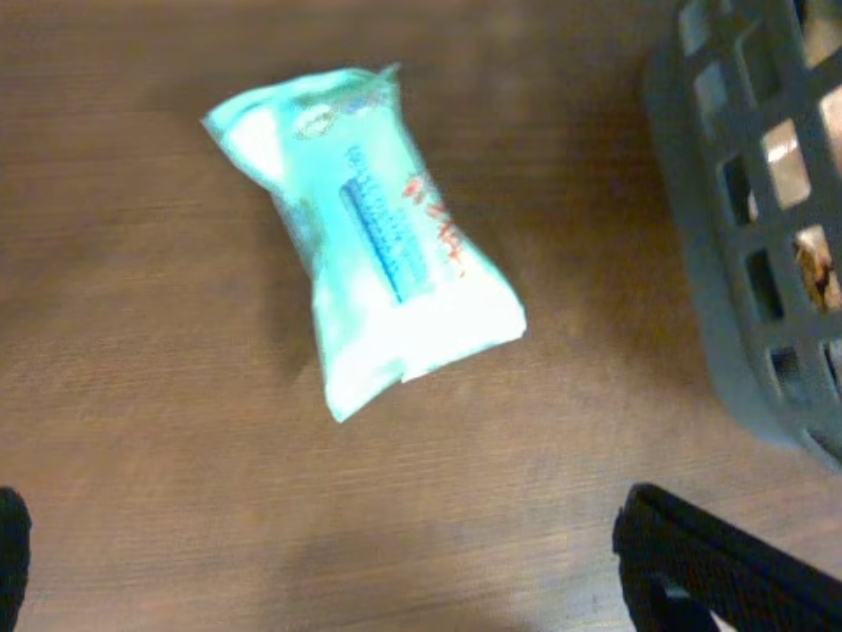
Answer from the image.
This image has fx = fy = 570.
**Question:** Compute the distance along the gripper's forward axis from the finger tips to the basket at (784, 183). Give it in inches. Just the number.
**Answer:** 4.5

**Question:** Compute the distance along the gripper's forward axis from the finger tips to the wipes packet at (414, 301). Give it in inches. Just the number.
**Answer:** 4.8

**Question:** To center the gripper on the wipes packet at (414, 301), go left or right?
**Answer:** right

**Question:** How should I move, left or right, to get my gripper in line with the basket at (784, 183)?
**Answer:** right

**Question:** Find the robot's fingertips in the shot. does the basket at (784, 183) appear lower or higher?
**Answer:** higher

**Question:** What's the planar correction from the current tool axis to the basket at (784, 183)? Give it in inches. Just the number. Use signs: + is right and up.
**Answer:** 5.7, 1.2

